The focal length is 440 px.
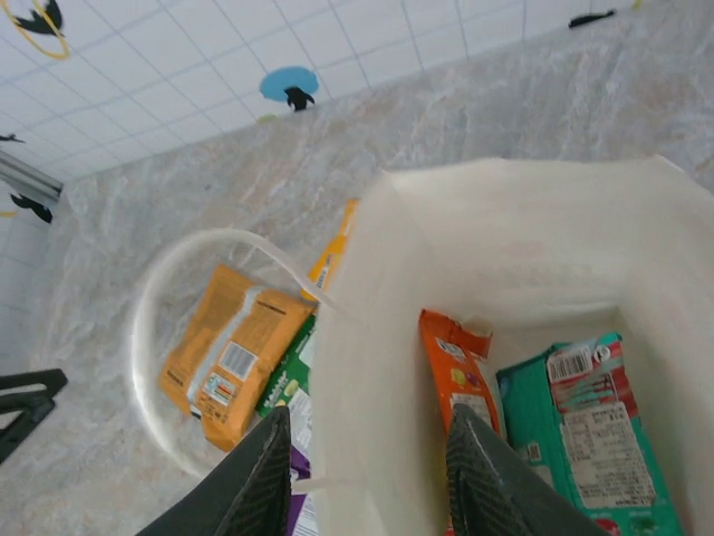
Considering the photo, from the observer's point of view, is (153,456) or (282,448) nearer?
(282,448)

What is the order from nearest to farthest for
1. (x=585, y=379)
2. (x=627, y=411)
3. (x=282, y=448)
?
(x=282, y=448) → (x=627, y=411) → (x=585, y=379)

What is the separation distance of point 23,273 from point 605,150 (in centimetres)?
96.1

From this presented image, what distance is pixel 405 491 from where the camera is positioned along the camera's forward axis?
22.1cm

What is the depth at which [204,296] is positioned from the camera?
1.807ft

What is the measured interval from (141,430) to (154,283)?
201mm

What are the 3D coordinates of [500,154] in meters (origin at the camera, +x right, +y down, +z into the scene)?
(0.153, -0.125, 0.479)

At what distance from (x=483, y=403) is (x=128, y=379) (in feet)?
1.572

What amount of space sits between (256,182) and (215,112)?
15.5 centimetres

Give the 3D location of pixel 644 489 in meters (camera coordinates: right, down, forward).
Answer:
(0.165, 0.128, 0.251)

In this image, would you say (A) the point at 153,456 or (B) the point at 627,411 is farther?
(A) the point at 153,456

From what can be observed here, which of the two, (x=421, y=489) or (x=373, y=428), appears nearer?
(x=373, y=428)

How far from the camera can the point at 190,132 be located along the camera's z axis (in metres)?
0.718

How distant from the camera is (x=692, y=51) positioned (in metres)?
0.434

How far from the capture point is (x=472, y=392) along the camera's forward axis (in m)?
0.310

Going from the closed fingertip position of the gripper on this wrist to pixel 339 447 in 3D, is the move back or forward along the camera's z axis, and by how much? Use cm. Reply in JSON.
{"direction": "forward", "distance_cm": 8.2}

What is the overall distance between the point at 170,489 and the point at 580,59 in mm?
669

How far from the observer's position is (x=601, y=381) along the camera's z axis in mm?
288

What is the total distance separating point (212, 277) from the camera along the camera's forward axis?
0.556m

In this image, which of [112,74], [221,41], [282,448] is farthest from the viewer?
[112,74]

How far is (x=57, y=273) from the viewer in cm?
73.4

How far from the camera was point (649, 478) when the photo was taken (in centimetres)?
25.1

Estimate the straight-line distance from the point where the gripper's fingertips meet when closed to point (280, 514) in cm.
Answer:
2.4

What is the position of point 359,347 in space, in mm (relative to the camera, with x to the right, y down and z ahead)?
(-1, 38, 211)

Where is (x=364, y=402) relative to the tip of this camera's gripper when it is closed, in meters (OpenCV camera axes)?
(-0.001, 0.028, 0.111)

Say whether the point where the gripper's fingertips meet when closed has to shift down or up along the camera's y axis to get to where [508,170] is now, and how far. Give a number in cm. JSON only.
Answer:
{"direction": "up", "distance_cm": 7.9}

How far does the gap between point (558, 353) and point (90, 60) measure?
0.675m
